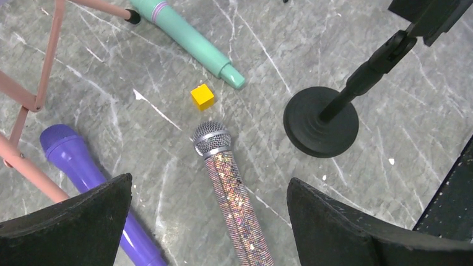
Tell me whether the jaws would still fall short of the pink music stand at (22, 165) once pushed 13 cm along their axis.
a) No
b) Yes
Answer: a)
Please estimate the fingertips' distance from the glittery microphone at (212, 137).
a) 10.2 cm
b) 34.9 cm
c) 18.9 cm
Answer: c)
In which lateral direction, left or right, does the pink music stand at (22, 165) sit relative to the gripper?
a) left
b) right
Answer: a)
What distance lies between the black tripod stand at (321, 119) and the tips of the gripper?
a) 28.3 cm
b) 53.9 cm
c) 195.1 cm
d) 102.5 cm
Answer: a)
Is the purple microphone at (62, 142) positioned to the left or right of the gripper in this frame?
a) right
b) left
Answer: b)
